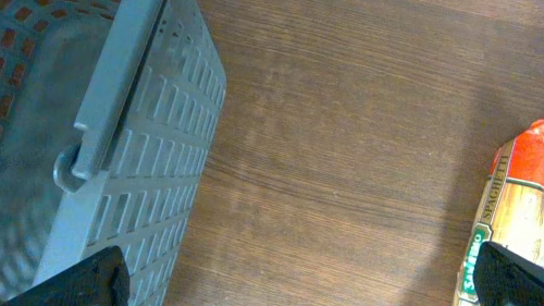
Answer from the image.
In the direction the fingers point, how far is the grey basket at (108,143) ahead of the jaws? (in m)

0.060

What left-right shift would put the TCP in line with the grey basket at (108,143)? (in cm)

left by 8.1

